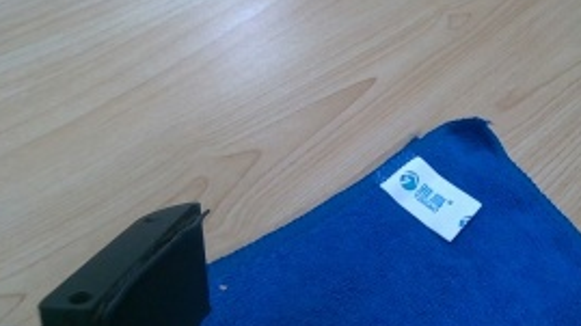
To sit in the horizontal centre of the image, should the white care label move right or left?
Left
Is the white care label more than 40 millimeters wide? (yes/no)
No
